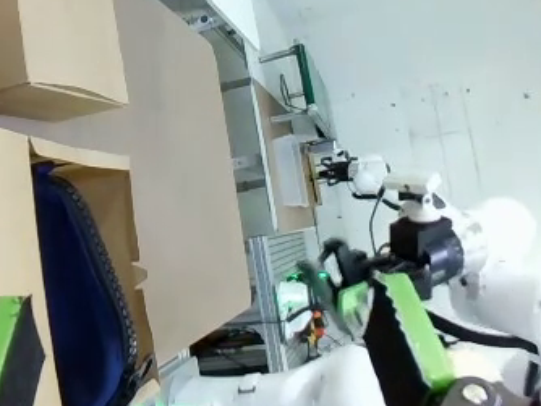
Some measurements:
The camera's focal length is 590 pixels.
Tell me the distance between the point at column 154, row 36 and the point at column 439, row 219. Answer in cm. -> 55
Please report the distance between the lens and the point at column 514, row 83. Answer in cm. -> 334
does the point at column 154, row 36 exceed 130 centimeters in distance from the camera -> No
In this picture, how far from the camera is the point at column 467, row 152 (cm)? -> 338
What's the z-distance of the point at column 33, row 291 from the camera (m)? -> 0.39
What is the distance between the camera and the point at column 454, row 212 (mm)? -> 733
